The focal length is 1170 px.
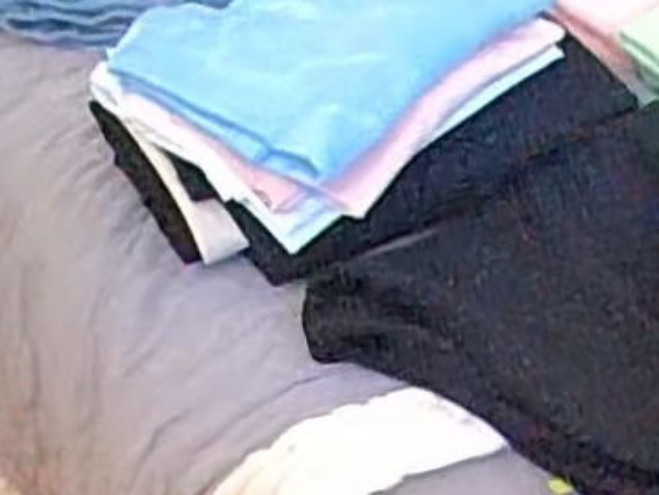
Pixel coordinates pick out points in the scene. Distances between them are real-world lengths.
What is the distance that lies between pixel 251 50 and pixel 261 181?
0.10 m

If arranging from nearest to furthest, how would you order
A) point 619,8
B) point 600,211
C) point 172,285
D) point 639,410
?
point 639,410 < point 600,211 < point 172,285 < point 619,8

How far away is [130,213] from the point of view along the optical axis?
2.198 feet

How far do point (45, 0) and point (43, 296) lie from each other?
0.25m

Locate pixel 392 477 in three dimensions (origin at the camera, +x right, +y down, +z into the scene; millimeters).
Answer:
(27, 100, 510)

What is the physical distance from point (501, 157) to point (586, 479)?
0.18 m

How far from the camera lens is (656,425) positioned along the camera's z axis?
50.3 cm

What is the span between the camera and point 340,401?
0.54m

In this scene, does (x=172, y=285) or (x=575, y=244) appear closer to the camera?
(x=575, y=244)

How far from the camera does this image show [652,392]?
510 millimetres

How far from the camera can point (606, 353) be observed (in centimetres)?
52.3

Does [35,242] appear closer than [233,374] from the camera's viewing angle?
No

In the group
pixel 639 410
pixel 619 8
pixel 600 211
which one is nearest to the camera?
pixel 639 410

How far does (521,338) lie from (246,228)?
0.537 feet

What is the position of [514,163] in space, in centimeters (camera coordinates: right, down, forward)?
(9.4, -4.3, 59.2)

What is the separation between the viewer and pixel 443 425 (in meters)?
0.52

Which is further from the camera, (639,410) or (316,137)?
(316,137)

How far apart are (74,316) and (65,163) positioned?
110mm

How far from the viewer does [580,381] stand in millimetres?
519

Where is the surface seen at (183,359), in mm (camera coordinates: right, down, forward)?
(-74, 57, 599)

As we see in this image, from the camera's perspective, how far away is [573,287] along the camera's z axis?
0.54m

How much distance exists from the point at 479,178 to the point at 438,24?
0.09 m

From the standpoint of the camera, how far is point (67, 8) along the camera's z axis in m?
0.85
